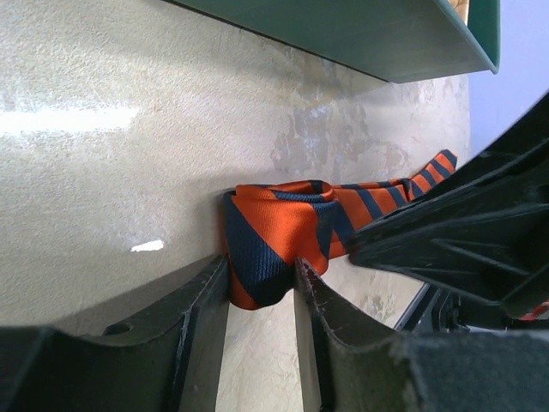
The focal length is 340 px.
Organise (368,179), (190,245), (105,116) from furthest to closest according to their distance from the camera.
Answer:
1. (368,179)
2. (190,245)
3. (105,116)

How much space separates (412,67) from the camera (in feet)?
0.809

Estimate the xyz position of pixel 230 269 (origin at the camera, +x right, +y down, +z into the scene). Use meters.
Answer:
(-0.020, 0.024, 0.134)

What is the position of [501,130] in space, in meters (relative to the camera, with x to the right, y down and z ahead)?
(0.430, -0.151, 0.643)

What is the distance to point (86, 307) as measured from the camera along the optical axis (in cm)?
10.8

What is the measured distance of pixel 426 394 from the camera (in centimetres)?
3.0

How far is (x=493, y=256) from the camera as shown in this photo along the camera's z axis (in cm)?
15.0

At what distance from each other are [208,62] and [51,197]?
8.5 cm

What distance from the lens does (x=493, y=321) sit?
0.442 m

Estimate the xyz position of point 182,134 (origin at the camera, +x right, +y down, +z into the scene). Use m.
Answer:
(-0.040, -0.031, 0.137)

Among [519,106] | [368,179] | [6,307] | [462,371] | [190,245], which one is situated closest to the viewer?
[462,371]

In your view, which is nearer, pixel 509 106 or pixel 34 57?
pixel 34 57

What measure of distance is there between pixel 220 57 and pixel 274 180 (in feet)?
0.219

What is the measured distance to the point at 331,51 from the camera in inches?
7.89

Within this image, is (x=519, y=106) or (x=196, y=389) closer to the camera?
(x=196, y=389)

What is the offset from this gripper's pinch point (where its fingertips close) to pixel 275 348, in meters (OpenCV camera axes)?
(0.006, 0.053, 0.037)

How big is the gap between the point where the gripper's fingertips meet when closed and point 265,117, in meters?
0.078

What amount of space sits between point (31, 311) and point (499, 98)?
2.517ft

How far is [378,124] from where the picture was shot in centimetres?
29.3

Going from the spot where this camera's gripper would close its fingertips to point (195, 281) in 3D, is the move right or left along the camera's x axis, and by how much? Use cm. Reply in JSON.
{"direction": "left", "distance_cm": 1.9}

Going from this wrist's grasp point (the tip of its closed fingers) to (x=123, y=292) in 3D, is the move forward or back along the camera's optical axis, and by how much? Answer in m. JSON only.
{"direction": "back", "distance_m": 0.030}

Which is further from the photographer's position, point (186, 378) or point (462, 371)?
point (186, 378)

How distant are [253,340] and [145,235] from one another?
0.082 m

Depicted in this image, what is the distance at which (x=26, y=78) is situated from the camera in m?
0.095

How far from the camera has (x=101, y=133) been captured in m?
0.112

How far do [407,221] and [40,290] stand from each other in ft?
0.454
